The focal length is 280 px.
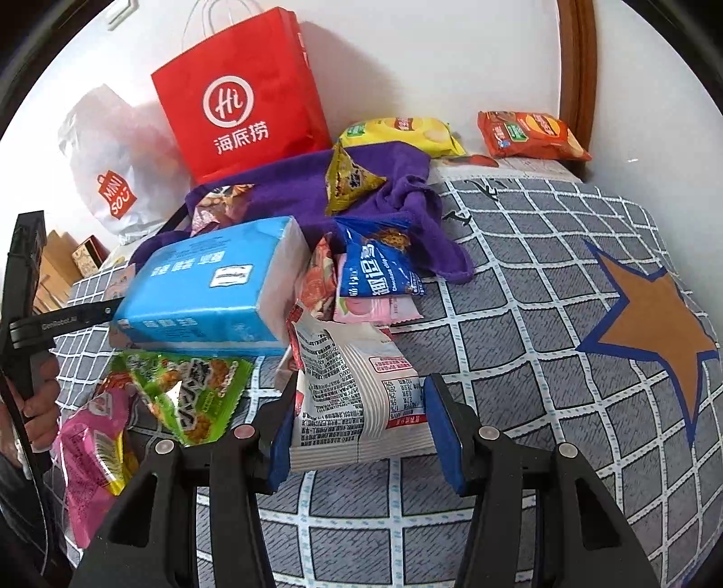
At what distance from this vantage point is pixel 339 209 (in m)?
0.266

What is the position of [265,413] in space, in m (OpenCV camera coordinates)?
(-0.035, 0.036, 0.086)

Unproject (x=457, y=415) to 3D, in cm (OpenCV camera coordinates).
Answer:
(3.0, 3.7, 8.7)

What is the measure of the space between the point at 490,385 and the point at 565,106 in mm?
558

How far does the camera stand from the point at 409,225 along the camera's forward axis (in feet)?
0.626

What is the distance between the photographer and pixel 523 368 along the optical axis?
137 millimetres

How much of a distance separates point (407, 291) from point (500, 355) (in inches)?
2.71

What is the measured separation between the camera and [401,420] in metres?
0.106

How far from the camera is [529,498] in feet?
0.316

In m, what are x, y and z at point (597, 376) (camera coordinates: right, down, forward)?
(0.137, 0.041, 0.121)

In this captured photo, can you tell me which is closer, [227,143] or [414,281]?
[414,281]

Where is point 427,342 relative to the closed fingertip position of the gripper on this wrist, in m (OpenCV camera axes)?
(0.035, -0.016, 0.036)

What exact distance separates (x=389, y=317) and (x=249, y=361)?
0.098 metres

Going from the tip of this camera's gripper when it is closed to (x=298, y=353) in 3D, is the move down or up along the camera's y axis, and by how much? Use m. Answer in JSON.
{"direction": "up", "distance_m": 0.019}

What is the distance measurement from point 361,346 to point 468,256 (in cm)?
12.5

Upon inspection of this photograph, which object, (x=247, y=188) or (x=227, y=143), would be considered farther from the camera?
(x=227, y=143)

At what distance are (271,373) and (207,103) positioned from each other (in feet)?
1.309

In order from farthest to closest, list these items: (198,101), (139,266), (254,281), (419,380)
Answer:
(198,101) → (139,266) → (254,281) → (419,380)

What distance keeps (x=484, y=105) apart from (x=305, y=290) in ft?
1.547

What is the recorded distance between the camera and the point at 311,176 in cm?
34.8

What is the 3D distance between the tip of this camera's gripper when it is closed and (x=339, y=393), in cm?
3.1

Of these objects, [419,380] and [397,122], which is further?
[397,122]

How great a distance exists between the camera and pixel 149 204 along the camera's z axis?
1.165ft

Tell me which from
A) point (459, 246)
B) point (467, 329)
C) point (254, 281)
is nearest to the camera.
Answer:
point (254, 281)

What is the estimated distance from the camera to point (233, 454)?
0.065 metres

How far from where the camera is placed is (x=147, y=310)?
14.7 centimetres

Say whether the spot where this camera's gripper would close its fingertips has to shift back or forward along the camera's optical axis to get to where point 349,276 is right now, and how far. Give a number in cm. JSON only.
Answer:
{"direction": "forward", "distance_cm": 3.7}
